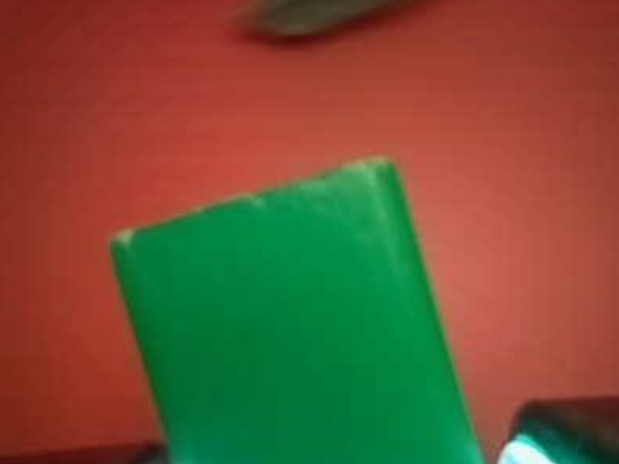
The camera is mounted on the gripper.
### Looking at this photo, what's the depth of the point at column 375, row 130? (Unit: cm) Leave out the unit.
15.0

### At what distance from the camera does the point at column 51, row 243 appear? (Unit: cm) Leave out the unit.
14.7

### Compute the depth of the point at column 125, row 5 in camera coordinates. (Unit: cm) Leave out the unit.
16.1

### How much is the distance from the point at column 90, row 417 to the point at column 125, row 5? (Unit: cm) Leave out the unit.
11.8

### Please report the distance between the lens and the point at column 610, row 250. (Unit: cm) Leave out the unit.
14.0

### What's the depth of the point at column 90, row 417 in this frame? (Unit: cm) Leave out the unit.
13.6

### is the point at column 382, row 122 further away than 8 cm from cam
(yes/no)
yes

